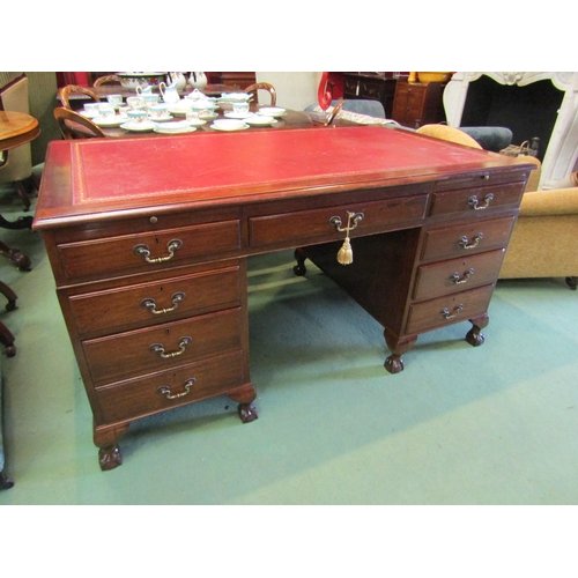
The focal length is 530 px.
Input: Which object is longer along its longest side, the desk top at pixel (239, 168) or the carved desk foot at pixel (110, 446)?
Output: desk top
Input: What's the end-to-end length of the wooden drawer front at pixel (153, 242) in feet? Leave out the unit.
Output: 1.6
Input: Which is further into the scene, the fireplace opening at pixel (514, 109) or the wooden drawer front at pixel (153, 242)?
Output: fireplace opening
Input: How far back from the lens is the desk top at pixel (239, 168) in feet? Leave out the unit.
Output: 5.4
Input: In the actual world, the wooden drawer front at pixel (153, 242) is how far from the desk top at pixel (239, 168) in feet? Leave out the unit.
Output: 1.3
